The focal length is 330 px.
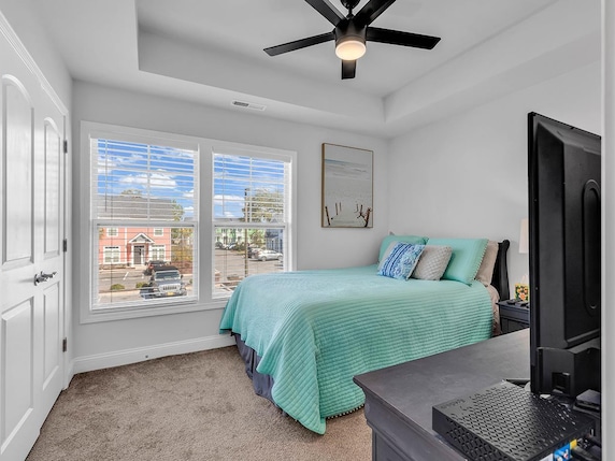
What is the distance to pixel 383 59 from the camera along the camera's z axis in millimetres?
3063

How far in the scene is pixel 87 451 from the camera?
1.86 m

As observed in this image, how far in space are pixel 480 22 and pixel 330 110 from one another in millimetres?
1524

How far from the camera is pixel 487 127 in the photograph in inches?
129

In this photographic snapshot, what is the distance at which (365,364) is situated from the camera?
6.74ft

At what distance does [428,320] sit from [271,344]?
1120 mm

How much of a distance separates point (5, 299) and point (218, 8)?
2.22 meters

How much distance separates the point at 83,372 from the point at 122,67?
2523mm

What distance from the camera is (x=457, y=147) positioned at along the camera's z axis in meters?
3.59

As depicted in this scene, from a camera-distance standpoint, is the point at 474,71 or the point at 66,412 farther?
the point at 474,71

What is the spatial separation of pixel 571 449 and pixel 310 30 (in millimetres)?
2923

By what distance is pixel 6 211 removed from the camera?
154 cm

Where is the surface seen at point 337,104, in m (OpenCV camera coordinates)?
(0.32, -1.36, 3.58)

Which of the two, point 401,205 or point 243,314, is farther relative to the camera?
point 401,205

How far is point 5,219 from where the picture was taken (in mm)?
1530

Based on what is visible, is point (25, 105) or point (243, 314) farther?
point (243, 314)

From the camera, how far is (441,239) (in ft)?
11.3

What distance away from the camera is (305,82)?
3.41m

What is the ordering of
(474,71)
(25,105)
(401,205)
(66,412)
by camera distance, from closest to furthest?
1. (25,105)
2. (66,412)
3. (474,71)
4. (401,205)

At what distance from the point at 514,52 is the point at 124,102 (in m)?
3.34

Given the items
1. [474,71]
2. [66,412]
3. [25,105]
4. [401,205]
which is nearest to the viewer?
[25,105]

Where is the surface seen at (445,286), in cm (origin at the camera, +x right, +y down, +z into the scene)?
(114, 46, 271)

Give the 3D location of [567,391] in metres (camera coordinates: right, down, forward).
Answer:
(0.52, 0.32, 0.65)
